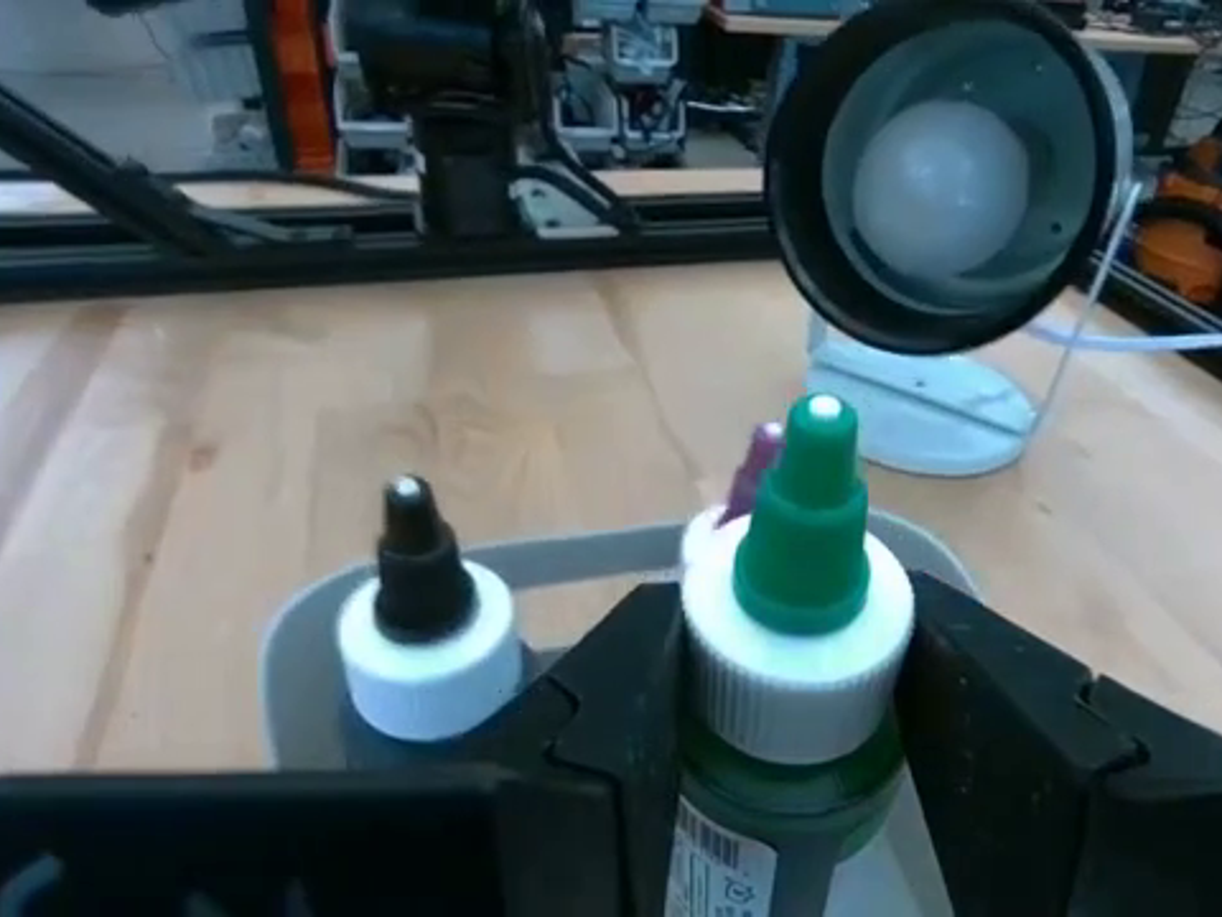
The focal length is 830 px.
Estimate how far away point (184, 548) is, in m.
0.276
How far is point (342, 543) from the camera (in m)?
0.284
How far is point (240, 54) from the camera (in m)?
2.077
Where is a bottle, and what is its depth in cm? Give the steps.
Pixel: (431, 645)
Opposite edges: (338, 628), (506, 588)
Apparent size = sqrt((506 - 338)**2 + (628 - 588)**2) = 173 px
Real size ~ 2.6 cm
Depth = focal length * real size / apparent size = 830 * 2.6 / 173 = 12.5 cm
